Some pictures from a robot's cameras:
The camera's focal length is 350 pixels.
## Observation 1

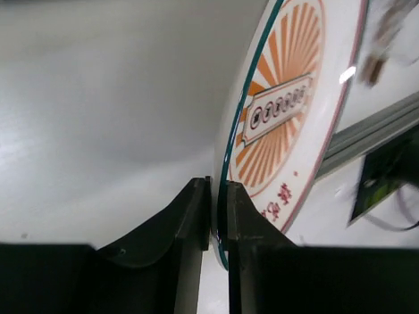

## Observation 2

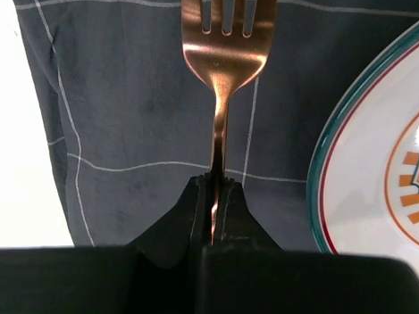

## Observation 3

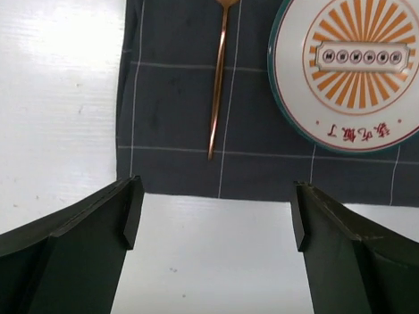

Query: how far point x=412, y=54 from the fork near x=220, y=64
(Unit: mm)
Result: 196 mm
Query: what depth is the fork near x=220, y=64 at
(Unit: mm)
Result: 344 mm
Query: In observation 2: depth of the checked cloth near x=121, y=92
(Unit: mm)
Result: 168 mm
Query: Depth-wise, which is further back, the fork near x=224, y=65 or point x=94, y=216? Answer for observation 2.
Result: point x=94, y=216
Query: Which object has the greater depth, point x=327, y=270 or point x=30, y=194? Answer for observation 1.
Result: point x=30, y=194
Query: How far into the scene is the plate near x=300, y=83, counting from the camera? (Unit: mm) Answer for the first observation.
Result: 205 mm
